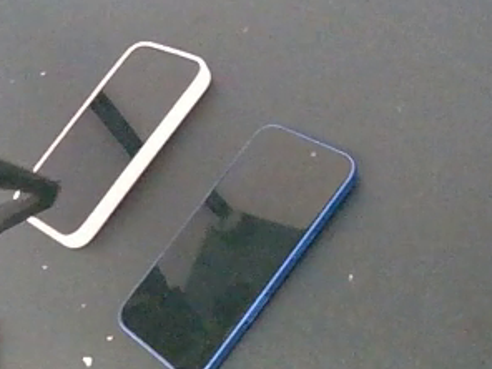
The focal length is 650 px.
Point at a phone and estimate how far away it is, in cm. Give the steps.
Location: (258, 220)
Opposite edges: (155, 355), (318, 141)
Size in the image = √((318 − 155)² + (355 − 141)²) = 269 px
Real size ≈ 14.8 cm
Depth = focal length × real size / size in the image = 650 × 14.8 / 269 = 35.8 cm
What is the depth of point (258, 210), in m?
0.359
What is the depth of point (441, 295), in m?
0.302
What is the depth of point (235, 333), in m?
0.332
